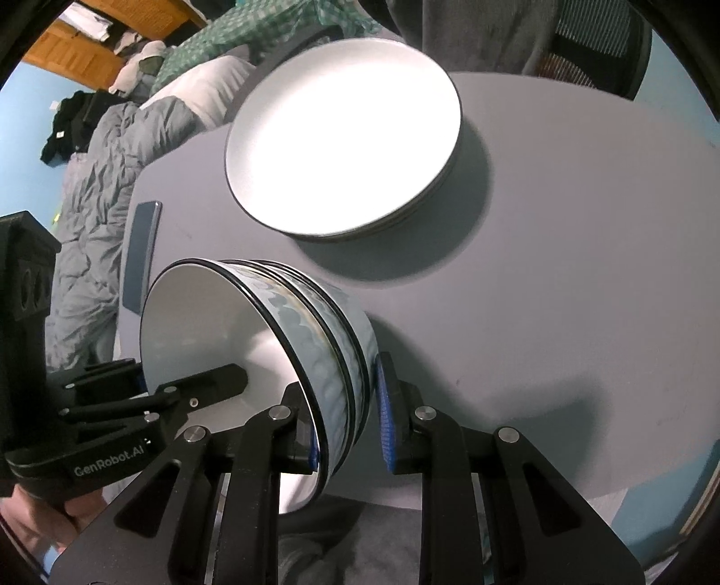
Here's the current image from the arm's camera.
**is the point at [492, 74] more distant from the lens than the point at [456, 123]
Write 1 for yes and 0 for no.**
1

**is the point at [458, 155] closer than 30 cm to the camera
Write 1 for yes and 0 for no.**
1

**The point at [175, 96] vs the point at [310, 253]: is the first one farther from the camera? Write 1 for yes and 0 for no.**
1

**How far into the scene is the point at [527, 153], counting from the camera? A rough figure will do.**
15 cm

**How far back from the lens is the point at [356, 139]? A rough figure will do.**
18 cm

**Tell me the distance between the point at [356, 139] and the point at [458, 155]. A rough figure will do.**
8 cm

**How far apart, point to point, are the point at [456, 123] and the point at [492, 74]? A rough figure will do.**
10 cm

